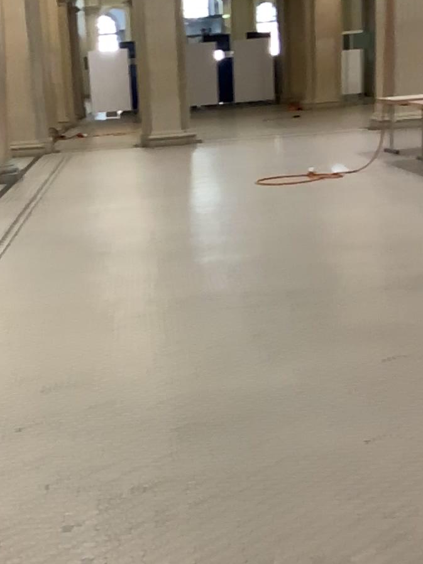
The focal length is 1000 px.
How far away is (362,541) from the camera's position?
3.13 m

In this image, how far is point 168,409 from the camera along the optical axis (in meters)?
4.37

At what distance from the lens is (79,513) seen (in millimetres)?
3385

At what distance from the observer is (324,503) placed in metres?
3.41

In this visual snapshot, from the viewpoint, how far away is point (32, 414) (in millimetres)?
4366
